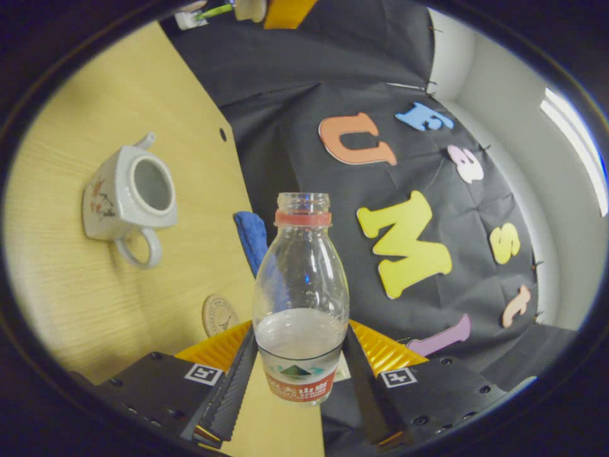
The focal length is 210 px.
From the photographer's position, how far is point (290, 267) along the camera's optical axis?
106 mm

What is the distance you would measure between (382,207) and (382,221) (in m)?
0.061

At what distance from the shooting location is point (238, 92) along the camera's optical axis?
0.771 metres

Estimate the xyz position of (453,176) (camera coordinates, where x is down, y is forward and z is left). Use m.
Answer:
(-0.295, 0.754, -0.727)

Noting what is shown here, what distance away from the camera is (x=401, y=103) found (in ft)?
2.980

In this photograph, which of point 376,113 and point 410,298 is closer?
point 410,298

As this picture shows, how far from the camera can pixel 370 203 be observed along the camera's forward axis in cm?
72.3

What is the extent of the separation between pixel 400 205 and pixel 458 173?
460mm

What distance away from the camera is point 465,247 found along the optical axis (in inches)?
25.51

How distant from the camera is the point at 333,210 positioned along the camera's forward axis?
2.342 ft

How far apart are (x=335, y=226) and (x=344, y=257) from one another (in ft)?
0.412

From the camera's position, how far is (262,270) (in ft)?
0.374

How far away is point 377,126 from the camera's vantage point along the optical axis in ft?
2.743

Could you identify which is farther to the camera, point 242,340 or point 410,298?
point 410,298

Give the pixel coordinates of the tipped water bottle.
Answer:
[301,298]

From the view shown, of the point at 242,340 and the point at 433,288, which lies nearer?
the point at 242,340

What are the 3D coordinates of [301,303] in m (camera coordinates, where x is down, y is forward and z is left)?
(0.045, 0.100, 0.002)

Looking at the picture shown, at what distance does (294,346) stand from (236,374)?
40mm
